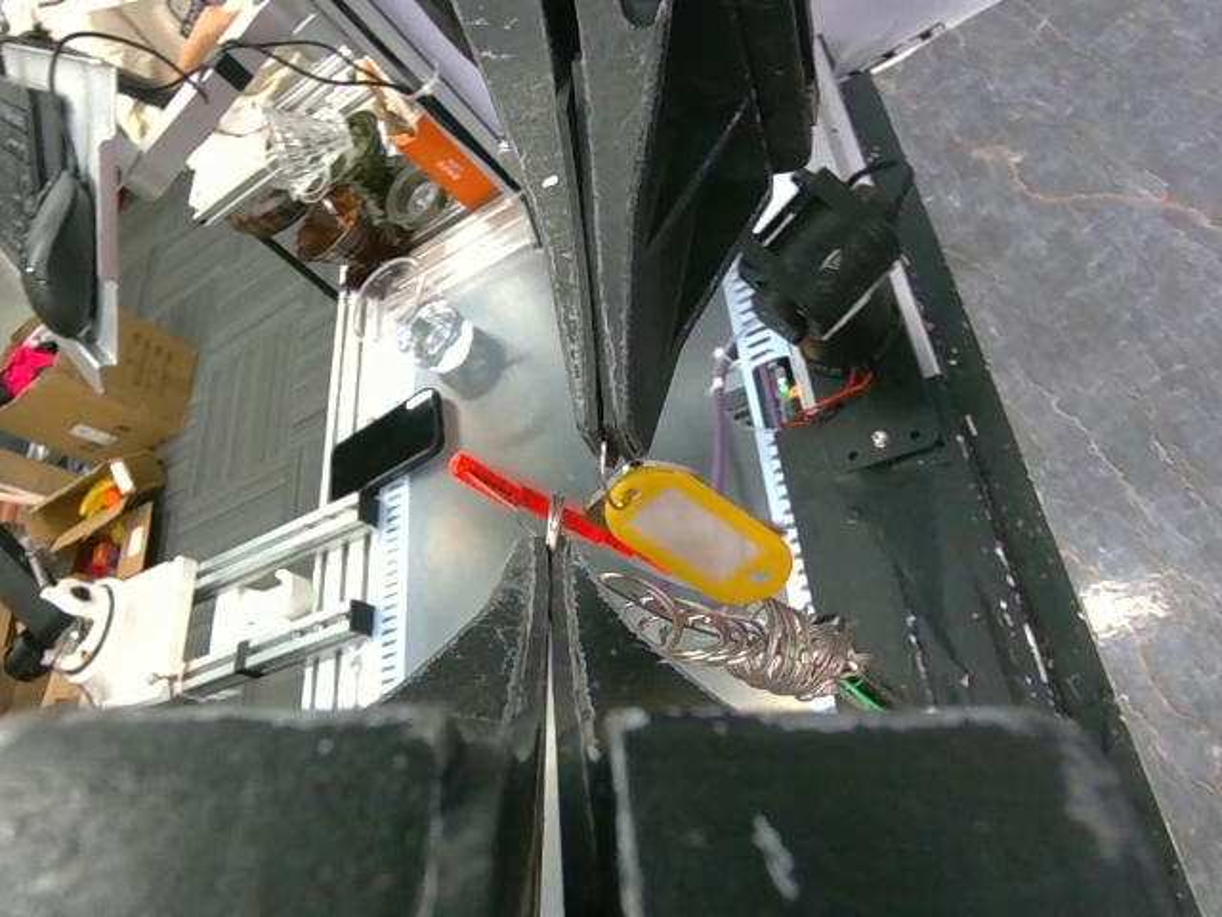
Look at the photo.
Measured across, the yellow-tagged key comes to 0.02 metres.
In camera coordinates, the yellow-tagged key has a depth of 0.17 metres.
